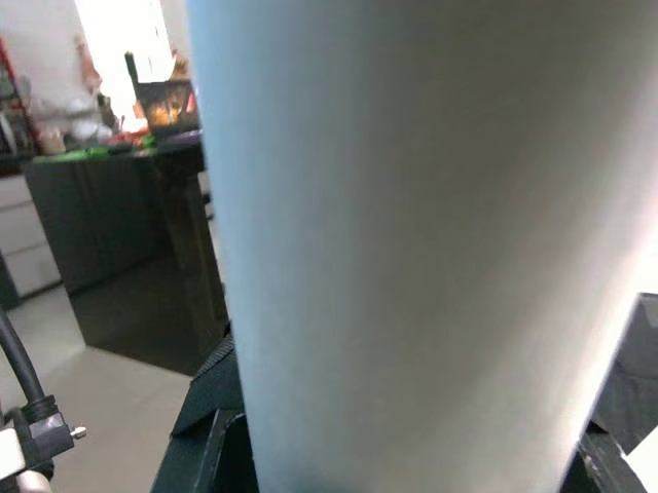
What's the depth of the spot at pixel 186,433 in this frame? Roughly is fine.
The camera is 0.06 metres from the spot at pixel 186,433.

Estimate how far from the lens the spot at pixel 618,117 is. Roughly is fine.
0.04 metres from the camera.

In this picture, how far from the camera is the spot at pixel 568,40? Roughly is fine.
0.04 metres from the camera.

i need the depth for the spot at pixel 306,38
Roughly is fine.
Looks like 0.04 metres.

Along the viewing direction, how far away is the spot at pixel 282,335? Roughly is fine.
About 0.05 metres from the camera.

